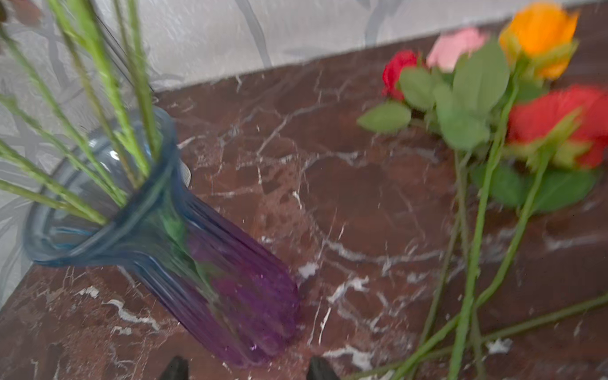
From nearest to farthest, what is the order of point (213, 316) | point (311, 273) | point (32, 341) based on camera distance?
point (213, 316), point (311, 273), point (32, 341)

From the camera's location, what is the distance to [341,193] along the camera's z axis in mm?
369

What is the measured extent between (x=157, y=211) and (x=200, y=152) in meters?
0.40

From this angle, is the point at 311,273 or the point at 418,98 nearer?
the point at 311,273

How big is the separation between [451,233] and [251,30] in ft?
1.60

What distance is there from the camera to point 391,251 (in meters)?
0.31

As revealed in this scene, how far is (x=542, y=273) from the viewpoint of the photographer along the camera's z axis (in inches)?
10.61

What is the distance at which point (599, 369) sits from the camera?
0.756 feet

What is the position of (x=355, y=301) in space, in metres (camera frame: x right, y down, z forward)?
(0.045, 0.098, 0.293)

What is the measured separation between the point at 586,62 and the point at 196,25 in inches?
22.97

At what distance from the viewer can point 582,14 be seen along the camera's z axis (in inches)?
16.16

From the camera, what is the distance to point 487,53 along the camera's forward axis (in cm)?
30.1

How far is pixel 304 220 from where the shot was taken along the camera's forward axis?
36.3 centimetres

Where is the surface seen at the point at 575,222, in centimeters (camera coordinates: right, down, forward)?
(20.9, 2.5, 28.6)

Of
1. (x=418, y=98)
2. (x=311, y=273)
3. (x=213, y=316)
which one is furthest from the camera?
(x=418, y=98)

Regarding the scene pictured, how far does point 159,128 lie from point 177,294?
10.3 cm

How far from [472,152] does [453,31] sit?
0.23 metres

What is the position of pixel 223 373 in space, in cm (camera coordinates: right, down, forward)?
(-8.2, 17.3, 28.6)

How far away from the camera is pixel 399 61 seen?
0.40 meters

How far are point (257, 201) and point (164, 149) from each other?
264 mm

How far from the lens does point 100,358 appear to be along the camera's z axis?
333 millimetres

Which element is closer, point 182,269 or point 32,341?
point 182,269
